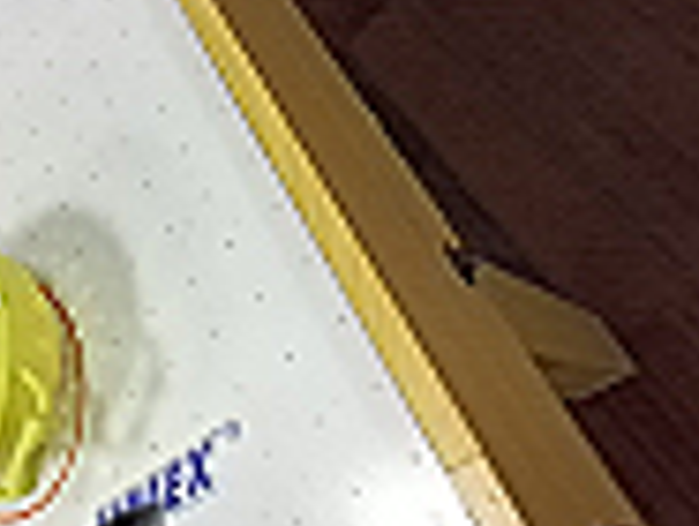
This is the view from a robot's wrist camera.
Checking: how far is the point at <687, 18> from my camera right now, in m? 0.894 m
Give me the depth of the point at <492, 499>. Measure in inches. 7.7 in
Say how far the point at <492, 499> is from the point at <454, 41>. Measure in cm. 93.8 cm
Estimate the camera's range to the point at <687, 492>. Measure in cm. 86.1 cm
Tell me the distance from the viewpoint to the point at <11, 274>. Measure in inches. 10.7 in
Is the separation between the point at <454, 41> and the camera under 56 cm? No
